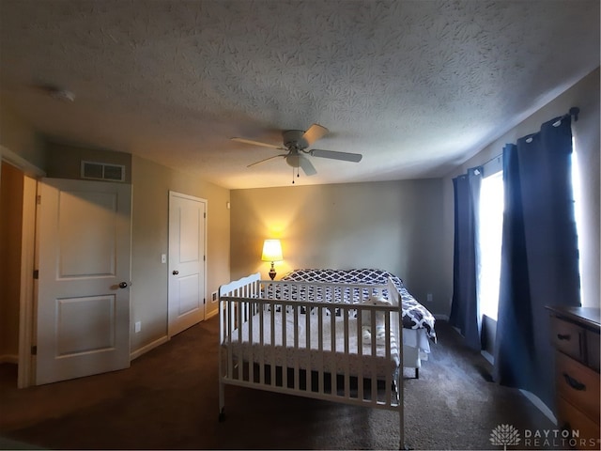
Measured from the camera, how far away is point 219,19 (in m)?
1.10

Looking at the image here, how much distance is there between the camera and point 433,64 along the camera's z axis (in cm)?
140

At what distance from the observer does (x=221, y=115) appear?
1.96m

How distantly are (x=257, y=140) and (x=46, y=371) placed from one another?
293 centimetres

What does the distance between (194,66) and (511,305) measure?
2934 mm

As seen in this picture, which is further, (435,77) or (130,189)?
(130,189)

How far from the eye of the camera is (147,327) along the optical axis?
9.94 feet

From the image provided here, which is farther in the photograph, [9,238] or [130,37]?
[9,238]

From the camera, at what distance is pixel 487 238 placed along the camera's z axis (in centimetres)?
285

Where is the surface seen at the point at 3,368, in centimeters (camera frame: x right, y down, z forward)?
(-307, 148, 257)

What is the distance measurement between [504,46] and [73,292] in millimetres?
3787

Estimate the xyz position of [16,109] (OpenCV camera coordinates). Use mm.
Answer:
(-2138, -873, 1875)

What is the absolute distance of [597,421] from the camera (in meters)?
1.09

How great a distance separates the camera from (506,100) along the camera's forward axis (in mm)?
1791

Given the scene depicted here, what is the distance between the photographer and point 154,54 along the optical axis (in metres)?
1.31

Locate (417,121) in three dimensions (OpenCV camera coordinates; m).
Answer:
(0.98, -0.87, 2.10)

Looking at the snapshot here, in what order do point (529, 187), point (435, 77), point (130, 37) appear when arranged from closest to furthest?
point (130, 37) → point (435, 77) → point (529, 187)

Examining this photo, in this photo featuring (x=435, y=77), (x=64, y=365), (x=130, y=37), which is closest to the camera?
(x=130, y=37)

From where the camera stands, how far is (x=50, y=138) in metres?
2.42

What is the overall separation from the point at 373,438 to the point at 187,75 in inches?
103

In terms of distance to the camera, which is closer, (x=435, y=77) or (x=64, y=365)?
(x=435, y=77)

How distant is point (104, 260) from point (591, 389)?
3640mm

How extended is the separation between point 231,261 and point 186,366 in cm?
256
